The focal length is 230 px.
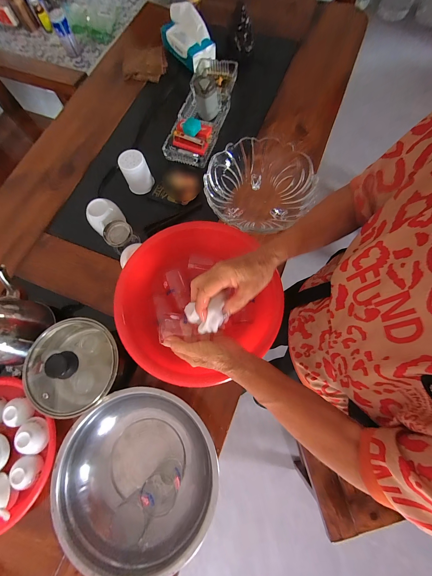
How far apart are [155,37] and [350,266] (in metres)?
1.094

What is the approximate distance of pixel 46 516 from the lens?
42.4cm

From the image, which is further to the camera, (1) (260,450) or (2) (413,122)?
(2) (413,122)

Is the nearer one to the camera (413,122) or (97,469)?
(97,469)

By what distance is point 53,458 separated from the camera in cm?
43.6

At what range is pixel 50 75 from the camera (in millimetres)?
876

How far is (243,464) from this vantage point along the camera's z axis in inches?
39.25

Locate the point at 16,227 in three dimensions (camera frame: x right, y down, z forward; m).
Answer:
(-0.522, -0.157, 0.617)

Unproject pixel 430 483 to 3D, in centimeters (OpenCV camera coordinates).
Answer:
(17.6, 16.0, 18.8)

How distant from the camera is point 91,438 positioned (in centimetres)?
40.2

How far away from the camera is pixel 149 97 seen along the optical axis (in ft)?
2.369

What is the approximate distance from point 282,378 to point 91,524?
0.386 metres

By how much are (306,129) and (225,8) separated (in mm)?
585

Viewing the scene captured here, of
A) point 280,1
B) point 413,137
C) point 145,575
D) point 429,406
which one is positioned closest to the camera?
point 429,406

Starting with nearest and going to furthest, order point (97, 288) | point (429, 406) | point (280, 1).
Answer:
point (429, 406)
point (97, 288)
point (280, 1)

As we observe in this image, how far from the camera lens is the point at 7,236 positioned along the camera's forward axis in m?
0.608

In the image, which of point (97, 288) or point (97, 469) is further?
point (97, 288)

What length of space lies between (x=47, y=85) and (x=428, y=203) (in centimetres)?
126.6

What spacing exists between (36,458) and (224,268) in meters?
0.503

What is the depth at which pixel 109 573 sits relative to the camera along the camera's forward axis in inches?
13.24

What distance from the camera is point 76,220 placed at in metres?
0.616

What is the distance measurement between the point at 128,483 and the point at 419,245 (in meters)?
0.572

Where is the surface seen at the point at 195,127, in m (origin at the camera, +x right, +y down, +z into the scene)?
(-0.053, -0.414, 0.608)
